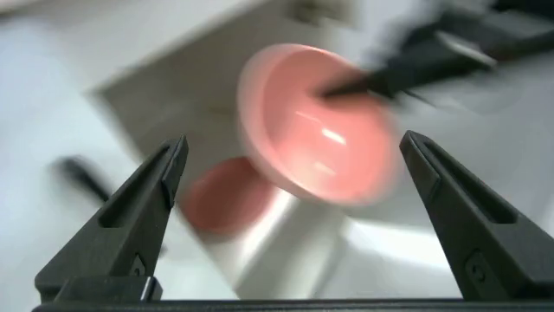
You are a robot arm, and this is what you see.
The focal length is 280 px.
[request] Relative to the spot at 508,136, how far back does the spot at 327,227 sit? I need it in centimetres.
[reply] 28.1 centimetres
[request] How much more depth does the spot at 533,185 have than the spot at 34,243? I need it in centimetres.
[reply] 34.5 centimetres
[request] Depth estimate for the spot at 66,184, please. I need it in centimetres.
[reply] 17.1 centimetres
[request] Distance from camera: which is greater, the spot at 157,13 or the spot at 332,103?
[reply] The spot at 332,103
